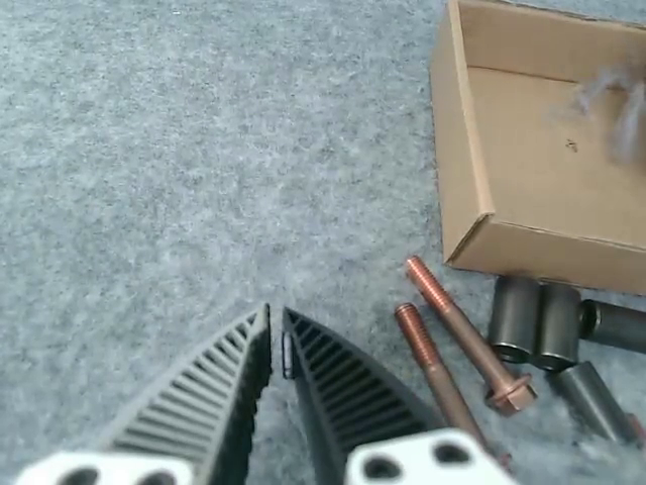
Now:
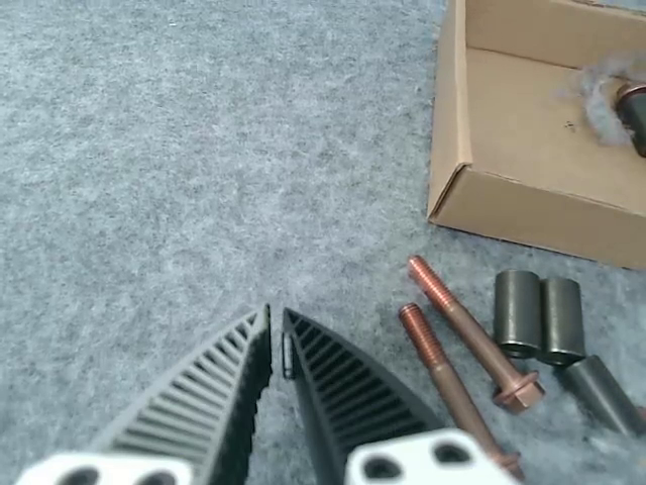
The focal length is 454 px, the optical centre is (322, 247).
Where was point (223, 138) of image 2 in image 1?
[224, 130]
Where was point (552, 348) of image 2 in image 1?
[545, 351]
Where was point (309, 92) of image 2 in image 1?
[312, 87]
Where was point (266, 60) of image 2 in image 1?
[270, 53]
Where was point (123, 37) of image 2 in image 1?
[126, 24]
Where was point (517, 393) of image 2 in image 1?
[509, 396]
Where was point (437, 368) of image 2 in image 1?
[431, 368]
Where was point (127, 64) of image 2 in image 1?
[129, 51]
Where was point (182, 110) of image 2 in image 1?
[183, 100]
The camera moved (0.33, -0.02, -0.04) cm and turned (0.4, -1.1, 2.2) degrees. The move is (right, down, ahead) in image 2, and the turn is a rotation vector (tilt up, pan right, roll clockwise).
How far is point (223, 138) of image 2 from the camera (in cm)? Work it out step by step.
Same point in image 1: (224, 130)
Lens distortion: small
Without the rotation = (224, 130) rotated by (-0.4, 1.1, -2.2) degrees = (229, 137)
Disparity in x = 229 - 223 = 6 px, too small to triangulate
Depth by eye ≈ 24.8 cm
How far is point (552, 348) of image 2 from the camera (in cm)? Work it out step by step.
Same point in image 1: (545, 351)
Lens distortion: small
Without the rotation = (545, 351) rotated by (-0.4, 1.1, -2.2) degrees = (560, 346)
Disparity in x = 560 - 552 = 8 px, too small to triangulate
Depth by eye ≈ 17.5 cm
